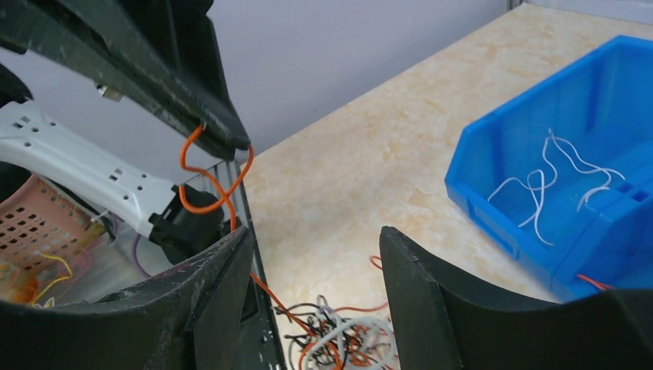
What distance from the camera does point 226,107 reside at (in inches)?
5.58

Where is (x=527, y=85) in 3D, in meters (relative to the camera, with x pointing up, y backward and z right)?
(0.164, -0.531, 0.322)

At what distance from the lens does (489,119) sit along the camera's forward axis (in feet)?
1.156

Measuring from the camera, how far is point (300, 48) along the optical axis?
66.4 centimetres

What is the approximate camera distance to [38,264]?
70.1cm

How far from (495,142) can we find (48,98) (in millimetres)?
714

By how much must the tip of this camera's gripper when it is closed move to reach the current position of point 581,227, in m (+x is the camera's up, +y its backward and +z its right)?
(-0.010, -0.104, 0.200)

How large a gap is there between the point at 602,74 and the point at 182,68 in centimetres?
44.5

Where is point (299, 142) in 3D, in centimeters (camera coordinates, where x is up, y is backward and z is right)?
(9.2, -68.4, -5.5)

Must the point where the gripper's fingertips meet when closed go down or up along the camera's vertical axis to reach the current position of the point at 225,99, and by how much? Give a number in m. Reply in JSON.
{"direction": "up", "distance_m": 0.059}

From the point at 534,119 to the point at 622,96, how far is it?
0.111 meters

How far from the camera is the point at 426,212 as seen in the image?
0.441 m

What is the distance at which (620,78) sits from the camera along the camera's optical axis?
14.59 inches

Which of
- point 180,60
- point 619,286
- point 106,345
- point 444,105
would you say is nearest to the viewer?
point 106,345

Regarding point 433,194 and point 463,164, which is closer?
point 463,164

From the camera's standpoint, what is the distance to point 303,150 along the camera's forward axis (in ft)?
2.154

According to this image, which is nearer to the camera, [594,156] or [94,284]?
[594,156]

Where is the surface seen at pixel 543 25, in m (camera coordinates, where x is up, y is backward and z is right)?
(0.306, -0.624, 0.411)

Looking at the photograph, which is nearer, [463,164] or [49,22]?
[49,22]

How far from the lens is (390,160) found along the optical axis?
21.19 inches

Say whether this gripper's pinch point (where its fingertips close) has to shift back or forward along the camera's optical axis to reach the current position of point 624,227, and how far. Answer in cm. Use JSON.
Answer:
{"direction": "forward", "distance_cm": 9.5}

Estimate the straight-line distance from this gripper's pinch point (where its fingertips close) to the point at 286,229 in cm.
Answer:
38.5

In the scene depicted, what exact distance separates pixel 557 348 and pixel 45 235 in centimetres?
88.0

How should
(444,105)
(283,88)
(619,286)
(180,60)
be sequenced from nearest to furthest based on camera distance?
(180,60) → (619,286) → (444,105) → (283,88)

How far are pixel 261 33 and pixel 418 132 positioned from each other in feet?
1.143

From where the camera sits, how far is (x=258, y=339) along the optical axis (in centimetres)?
41.0

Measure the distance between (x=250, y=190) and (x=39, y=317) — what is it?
60.7 cm
